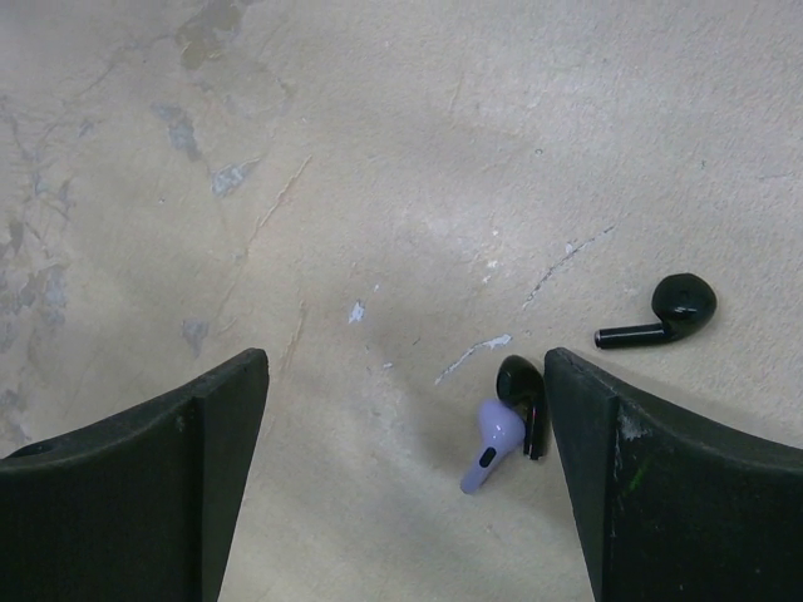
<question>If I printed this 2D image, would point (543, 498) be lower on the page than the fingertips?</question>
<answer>Yes.</answer>
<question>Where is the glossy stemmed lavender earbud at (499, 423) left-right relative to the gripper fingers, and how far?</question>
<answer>Right 1.2 in.</answer>
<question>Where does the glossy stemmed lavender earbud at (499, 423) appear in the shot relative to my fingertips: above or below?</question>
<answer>Below.</answer>
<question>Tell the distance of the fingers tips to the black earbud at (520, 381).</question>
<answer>About 1.4 in.</answer>
